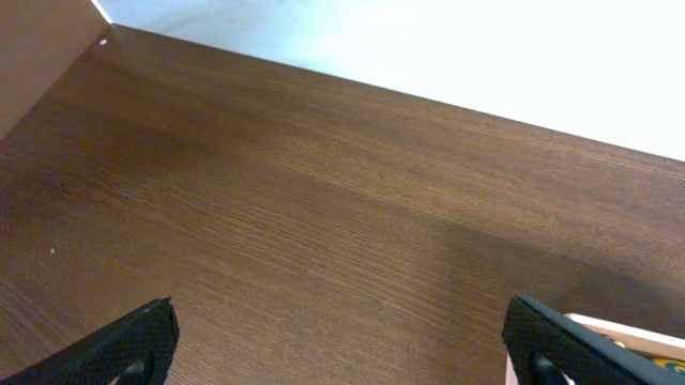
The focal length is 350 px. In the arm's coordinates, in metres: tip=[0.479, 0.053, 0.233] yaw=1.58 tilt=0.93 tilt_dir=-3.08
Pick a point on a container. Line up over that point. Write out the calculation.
Container: pixel (632, 332)
Spot straight below the gripper: (360, 353)
Error right in the picture ≈ 0.171 m
Error up in the picture ≈ 0.008 m
Picture right, in the arm's axes = (cos(yaw), sin(yaw)) = (cos(1.58), sin(1.58)) = (-0.009, 1.000)
Picture up, in the arm's axes = (-sin(yaw), cos(yaw)) = (-1.000, -0.009)
Move = error right × picture right + error up × picture up = 0.171 × (-0.009, 1.000) + 0.008 × (-1.000, -0.009) = (-0.010, 0.171) m
New position = tip + move = (0.479, 0.053) + (-0.010, 0.171) = (0.469, 0.224) m
Length of the move = √((-0.010)² + 0.171²) = 0.171 m
Lined up before moving (within 0.02 m)? 0.171 ≥ 0.02, so no
